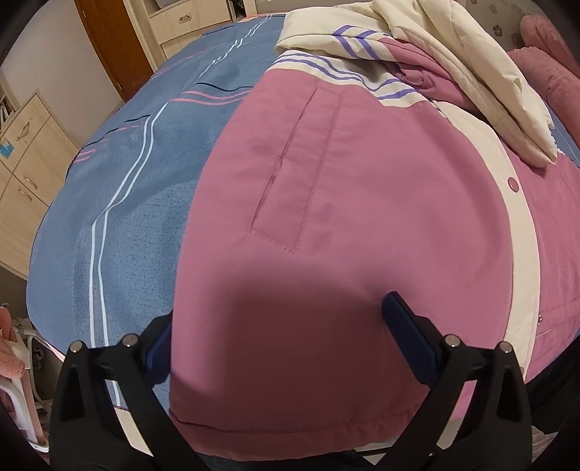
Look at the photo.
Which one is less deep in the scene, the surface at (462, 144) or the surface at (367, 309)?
The surface at (367, 309).
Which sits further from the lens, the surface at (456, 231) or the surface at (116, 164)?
The surface at (116, 164).
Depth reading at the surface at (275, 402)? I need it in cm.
7.8 centimetres.
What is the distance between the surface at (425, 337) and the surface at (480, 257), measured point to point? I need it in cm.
8.0 centimetres.
